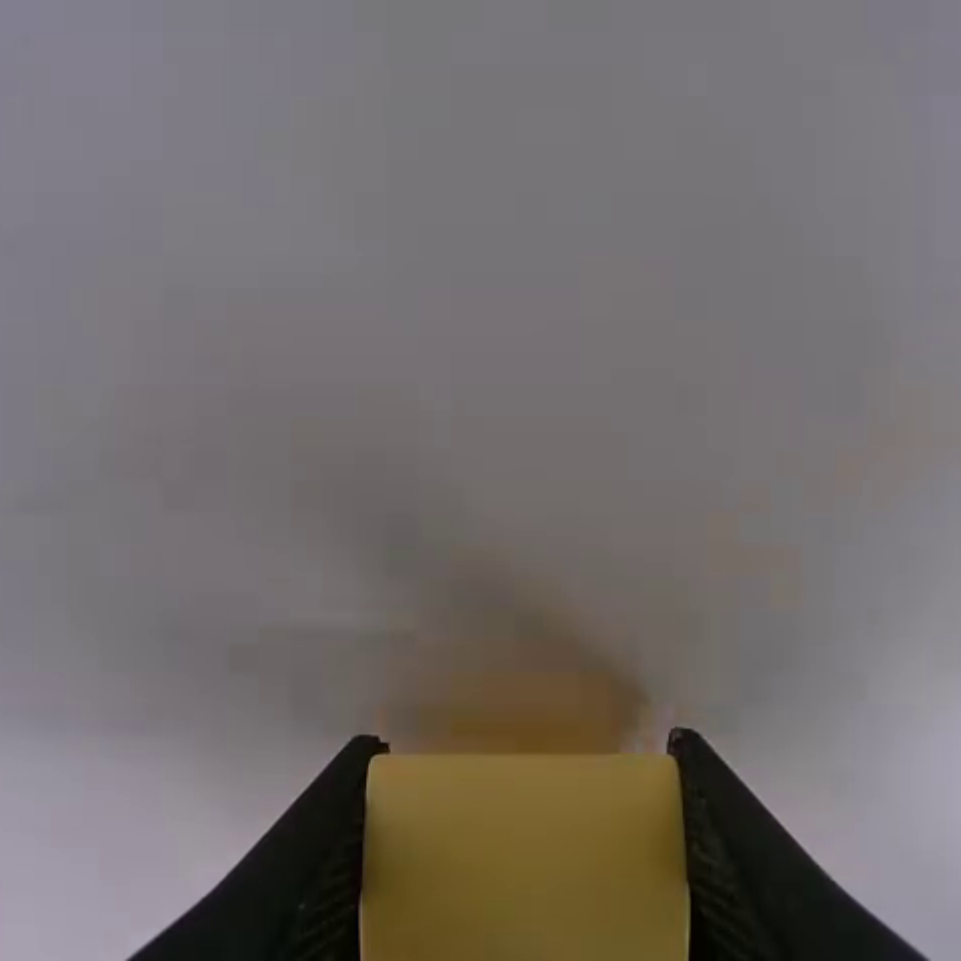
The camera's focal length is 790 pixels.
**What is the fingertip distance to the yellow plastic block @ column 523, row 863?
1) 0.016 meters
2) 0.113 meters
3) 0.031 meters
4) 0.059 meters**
1

